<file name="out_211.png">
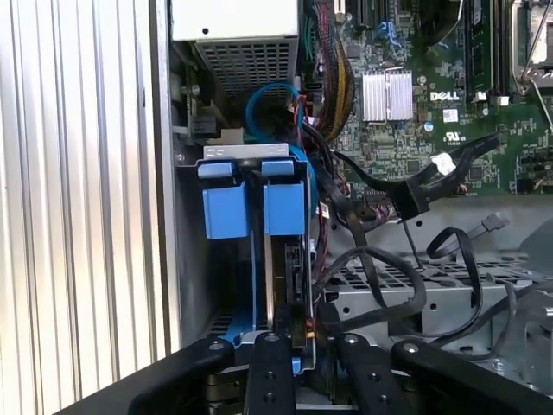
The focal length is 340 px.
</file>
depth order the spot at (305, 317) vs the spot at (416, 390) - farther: the spot at (305, 317)
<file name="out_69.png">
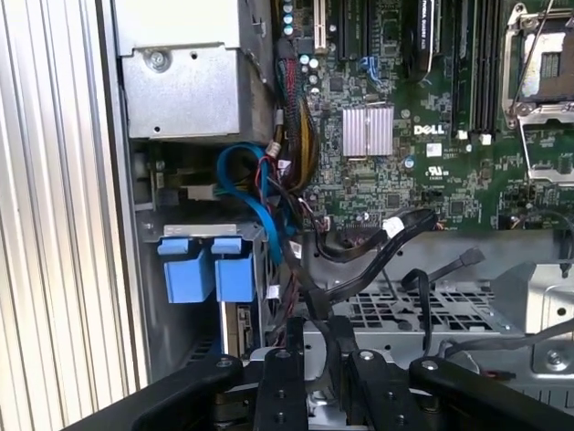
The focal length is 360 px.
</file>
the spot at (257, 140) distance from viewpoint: 25.0 centimetres
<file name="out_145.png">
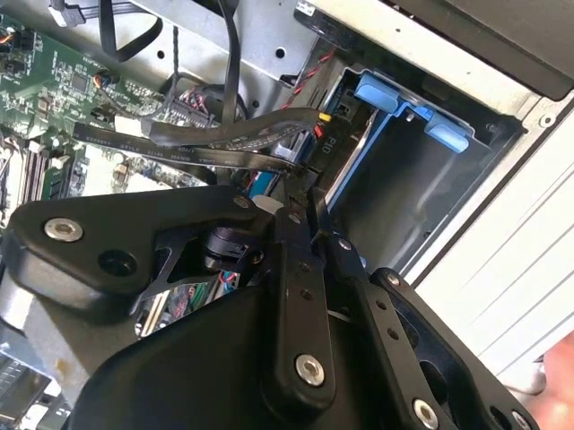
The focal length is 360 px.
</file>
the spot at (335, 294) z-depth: 10.5 centimetres
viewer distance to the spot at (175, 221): 8.7 centimetres
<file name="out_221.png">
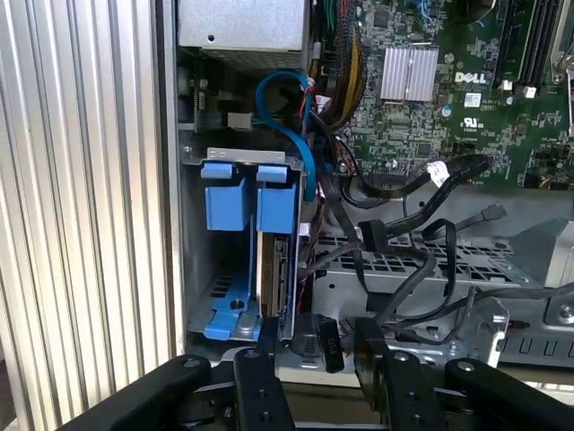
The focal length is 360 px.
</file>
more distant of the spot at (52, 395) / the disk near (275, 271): the spot at (52, 395)
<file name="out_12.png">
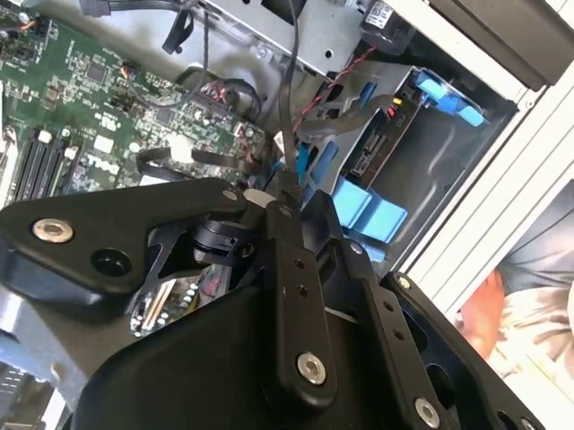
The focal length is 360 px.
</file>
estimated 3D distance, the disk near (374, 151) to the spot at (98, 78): 22.6 centimetres
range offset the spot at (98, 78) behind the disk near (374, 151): 6.9 centimetres
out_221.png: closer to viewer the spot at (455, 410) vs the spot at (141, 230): the spot at (455, 410)
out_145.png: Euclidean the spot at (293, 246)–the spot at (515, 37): 9.5 centimetres
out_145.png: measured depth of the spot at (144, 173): 30.5 centimetres
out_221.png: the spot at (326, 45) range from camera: 30.0 centimetres
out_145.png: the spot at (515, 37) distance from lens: 10.9 centimetres
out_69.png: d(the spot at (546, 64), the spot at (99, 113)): 41.9 centimetres
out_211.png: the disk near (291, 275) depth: 18.4 centimetres
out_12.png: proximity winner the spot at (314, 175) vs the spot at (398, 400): the spot at (398, 400)
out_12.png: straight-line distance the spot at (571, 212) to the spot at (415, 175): 63.7 centimetres
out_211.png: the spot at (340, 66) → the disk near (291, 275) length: 14.3 centimetres
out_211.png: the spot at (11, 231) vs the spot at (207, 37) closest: the spot at (207, 37)
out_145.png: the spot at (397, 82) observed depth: 13.2 centimetres
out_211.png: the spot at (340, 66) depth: 22.8 centimetres
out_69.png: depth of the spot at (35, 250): 39.6 centimetres
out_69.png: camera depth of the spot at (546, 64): 30.4 centimetres
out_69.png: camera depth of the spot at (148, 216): 22.4 centimetres
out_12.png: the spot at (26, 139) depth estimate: 28.4 centimetres
